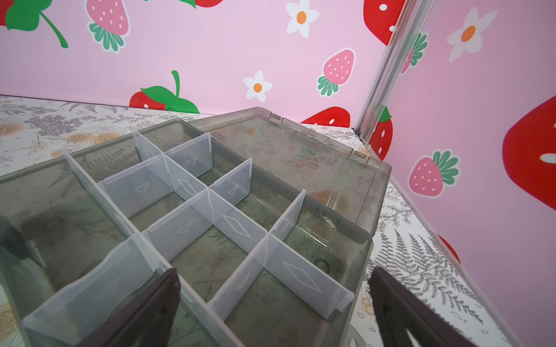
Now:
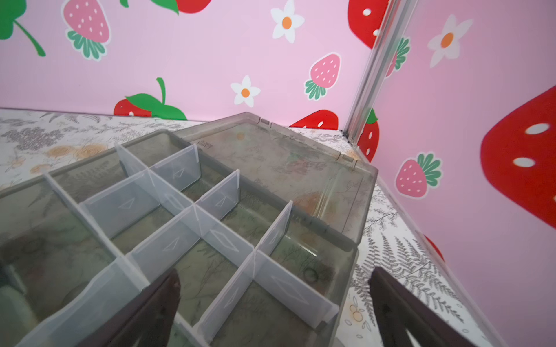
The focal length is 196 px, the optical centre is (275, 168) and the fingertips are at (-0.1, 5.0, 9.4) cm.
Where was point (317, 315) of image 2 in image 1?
[329, 304]
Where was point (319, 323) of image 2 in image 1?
[332, 312]
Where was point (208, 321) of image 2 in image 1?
[222, 300]
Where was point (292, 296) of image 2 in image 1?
[304, 283]
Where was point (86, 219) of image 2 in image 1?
[104, 198]
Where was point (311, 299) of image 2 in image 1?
[324, 287]
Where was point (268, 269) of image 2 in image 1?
[281, 255]
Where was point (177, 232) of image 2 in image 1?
[190, 216]
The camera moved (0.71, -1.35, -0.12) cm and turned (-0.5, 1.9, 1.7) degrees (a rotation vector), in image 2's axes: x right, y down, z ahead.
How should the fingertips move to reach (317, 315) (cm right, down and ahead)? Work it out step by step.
Same point in image 1: (329, 304)
Lens distortion: small
With the camera's turn undone = (329, 304) rotated by (0.5, -1.9, -1.7) degrees = (326, 299)
Shift in y = 299 - 315 = -16 px
Pixels from centre = 299 - 168 = 131 px
Depth = (focal length × move down - pixels from centre × move ahead) / shift = (196 × (-1.35) - 131 × (-0.12)) / (-16) = (-264.6 - (-15.72)) / (-16) = -248.88 / (-16) = 15.6 cm
Right of the camera ≈ 3.4 cm
Down from the camera ≈ 11.0 cm
Offset = (right, down, depth) - fingertips = (3.4, 11.0, 15.6) - (-0.1, 5.0, 9.4) = (3.5, 6.0, 6.2) cm
Between the fingers? no
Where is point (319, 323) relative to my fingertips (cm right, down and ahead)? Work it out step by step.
Same point in image 1: (332, 312)
Lens distortion: small, but non-square pixels can throw off triangulation
Estimated depth ≈ 16.4 cm
Right of the camera ≈ 3.7 cm
Down from the camera ≈ 12.2 cm
Offset = (right, down, depth) - fingertips = (3.7, 12.2, 16.4) - (-0.1, 5.0, 9.4) = (3.8, 7.2, 7.0) cm
Between the fingers? no
